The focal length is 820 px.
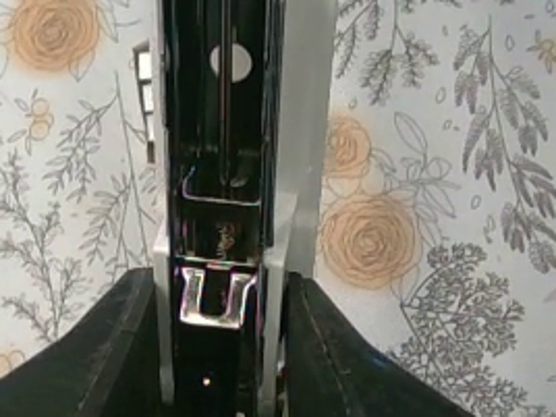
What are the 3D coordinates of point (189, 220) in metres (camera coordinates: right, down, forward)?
(-0.013, 0.002, 0.124)

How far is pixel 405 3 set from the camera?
1.165 ft

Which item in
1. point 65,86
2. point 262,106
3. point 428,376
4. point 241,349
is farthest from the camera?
point 65,86

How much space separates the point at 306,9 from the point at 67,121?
0.834 feet

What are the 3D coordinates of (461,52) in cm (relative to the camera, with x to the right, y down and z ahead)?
(7.8, -6.6, 34.9)

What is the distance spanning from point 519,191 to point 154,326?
241mm

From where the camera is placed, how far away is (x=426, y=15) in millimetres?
353

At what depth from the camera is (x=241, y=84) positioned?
11.1 centimetres

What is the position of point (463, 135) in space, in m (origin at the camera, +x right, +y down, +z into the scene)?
(0.077, -0.030, 0.342)

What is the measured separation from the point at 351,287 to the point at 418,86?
0.090m

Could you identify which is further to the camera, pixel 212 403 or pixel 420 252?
pixel 420 252

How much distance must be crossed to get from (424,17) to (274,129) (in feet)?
0.844

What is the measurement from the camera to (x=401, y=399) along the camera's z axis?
3.49 inches

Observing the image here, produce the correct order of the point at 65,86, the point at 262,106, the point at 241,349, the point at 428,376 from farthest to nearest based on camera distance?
1. the point at 65,86
2. the point at 428,376
3. the point at 241,349
4. the point at 262,106

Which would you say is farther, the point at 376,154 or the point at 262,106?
the point at 376,154

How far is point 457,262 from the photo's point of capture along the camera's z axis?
33.3 cm

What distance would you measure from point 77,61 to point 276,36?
0.276 meters

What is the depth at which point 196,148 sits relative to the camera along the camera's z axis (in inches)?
4.59

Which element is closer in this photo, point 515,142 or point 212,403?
point 212,403

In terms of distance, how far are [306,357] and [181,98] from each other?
0.039 m

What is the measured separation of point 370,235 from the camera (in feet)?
1.109

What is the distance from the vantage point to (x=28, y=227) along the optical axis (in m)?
0.351

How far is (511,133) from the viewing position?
34.1cm
